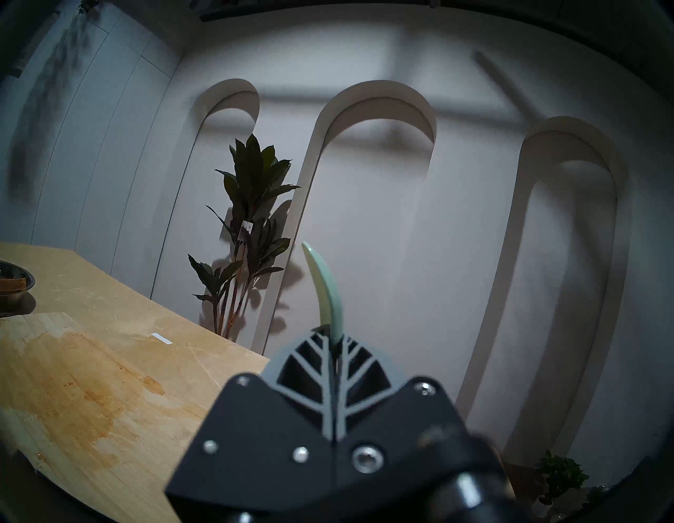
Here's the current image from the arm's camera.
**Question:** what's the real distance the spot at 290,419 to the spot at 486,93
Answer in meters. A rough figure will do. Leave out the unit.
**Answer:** 1.97

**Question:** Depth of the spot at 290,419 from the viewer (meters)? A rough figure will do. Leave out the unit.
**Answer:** 0.07

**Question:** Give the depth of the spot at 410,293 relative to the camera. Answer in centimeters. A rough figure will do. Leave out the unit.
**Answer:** 144

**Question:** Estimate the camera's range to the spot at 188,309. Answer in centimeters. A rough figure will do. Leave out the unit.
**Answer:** 208

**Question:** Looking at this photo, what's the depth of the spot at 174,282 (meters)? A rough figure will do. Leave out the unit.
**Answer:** 2.15

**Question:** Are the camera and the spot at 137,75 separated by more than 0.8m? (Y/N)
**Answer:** Y

